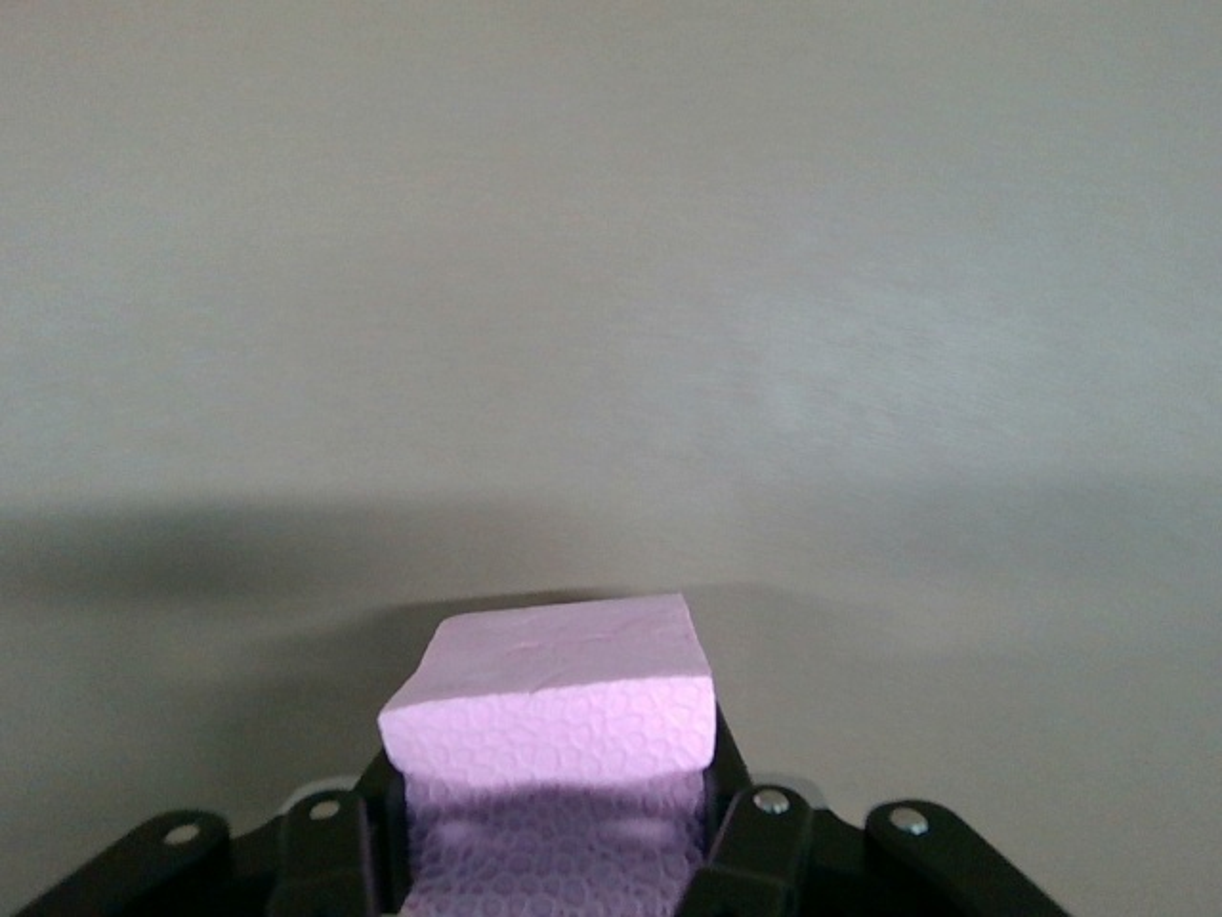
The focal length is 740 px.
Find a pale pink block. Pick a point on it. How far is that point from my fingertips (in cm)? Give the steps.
Where the fingertips would meet: pixel (566, 730), depth ~ 16.4 cm
Pale pink block: pixel (587, 692), depth ~ 12.5 cm
Ahead = object depth - fingertip depth = 12.5 - 16.4 = -3.9 cm
Right of the fingertips ~ 0.6 cm
Down from the fingertips ~ -2.0 cm
Distance = sqrt(ahead**2 + right**2 + down**2) = sqrt((-3.9)**2 + 0.6**2 + (-2.0)**2) = 4.4 cm
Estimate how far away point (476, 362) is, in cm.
23.3
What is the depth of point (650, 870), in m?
0.13
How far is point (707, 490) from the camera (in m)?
0.24
